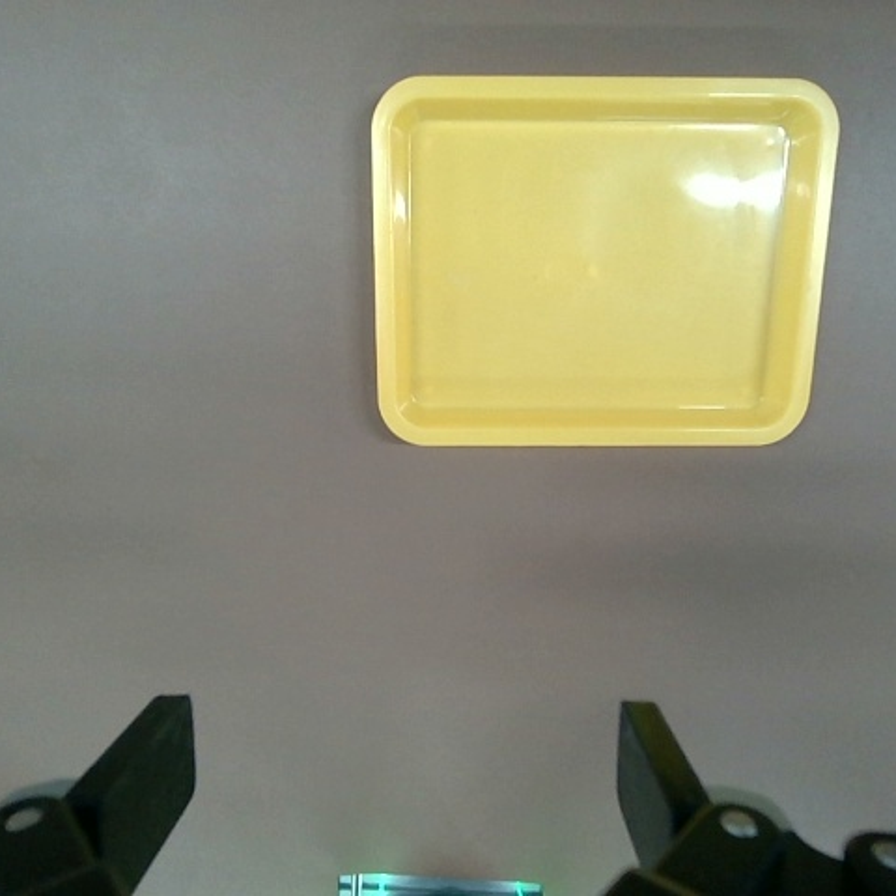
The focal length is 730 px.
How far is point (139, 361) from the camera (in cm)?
57.2
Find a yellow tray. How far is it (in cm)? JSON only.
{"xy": [602, 243], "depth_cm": 55.5}
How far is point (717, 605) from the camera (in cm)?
62.9
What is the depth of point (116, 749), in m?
0.125
